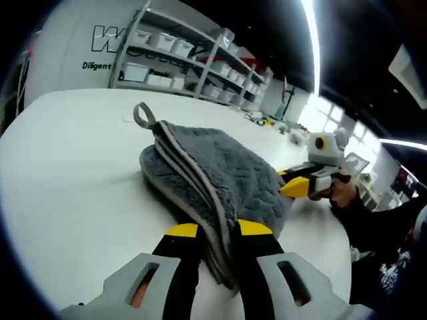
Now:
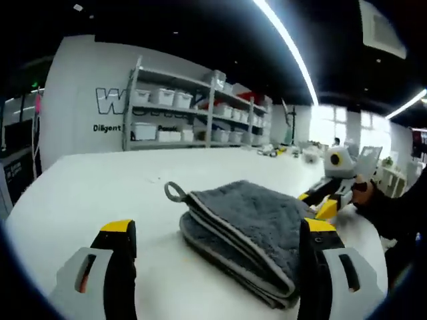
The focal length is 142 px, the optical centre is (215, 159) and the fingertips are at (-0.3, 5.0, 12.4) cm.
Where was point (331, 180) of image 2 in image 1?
[313, 166]
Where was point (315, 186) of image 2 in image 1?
[296, 167]
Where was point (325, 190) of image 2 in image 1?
[303, 171]
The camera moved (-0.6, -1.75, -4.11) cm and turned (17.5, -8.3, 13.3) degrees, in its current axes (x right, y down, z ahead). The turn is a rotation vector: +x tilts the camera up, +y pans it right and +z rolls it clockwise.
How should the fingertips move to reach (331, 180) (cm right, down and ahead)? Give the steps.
Same point in image 1: (313, 166)
Lens distortion: too large to triangulate
Depth by eye ≈ 22.4 cm
Right of the camera ≈ 24.4 cm
Down from the camera ≈ 4.4 cm
From the fingertips = (right, down, depth) − fingertips = (24.4, 4.4, 22.4) − (-0.3, 5.0, 12.4) = (24.7, -0.6, 10.0) cm
Between the fingers? no
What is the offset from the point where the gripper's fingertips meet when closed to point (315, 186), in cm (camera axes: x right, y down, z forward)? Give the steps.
Same point in image 1: (296, 167)
Lens distortion: too large to triangulate
Depth by eye ≈ 24.2 cm
Right of the camera ≈ 21.2 cm
Down from the camera ≈ 5.7 cm
From the fingertips = (right, down, depth) − fingertips = (21.2, 5.7, 24.2) − (-0.3, 5.0, 12.4) = (21.5, 0.7, 11.8) cm
Between the fingers? no
